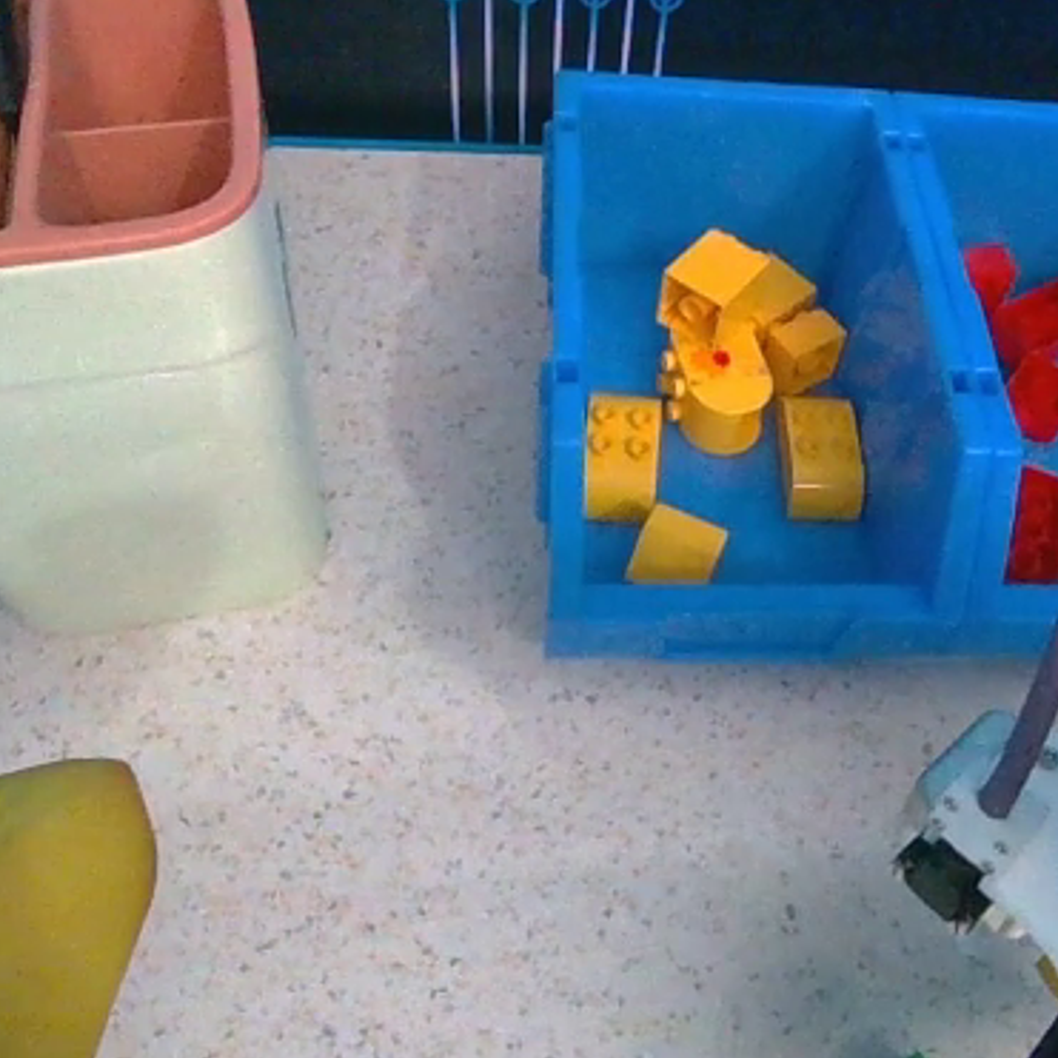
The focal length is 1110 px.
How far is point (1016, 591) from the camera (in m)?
0.41
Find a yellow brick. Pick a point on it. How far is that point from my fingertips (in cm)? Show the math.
Where the fingertips would meet: pixel (693, 825), depth ≈ 9.3 cm
Yellow brick: pixel (625, 420), depth ≈ 48.5 cm
Forward = object depth - fingertip depth = 48.5 - 9.3 = 39.2 cm
Right of the fingertips ≈ -2.4 cm
Down from the fingertips ≈ -3.3 cm
Total distance = √(forward² + right² + down²) = √(39.2² + (-2.4)² + (-3.3)²) = 39.4 cm
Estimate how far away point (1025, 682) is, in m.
0.46
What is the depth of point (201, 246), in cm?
28.6
